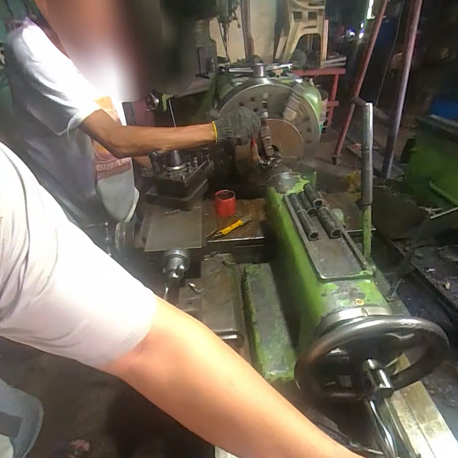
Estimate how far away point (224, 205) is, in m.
0.85
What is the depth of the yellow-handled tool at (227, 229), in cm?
81.4
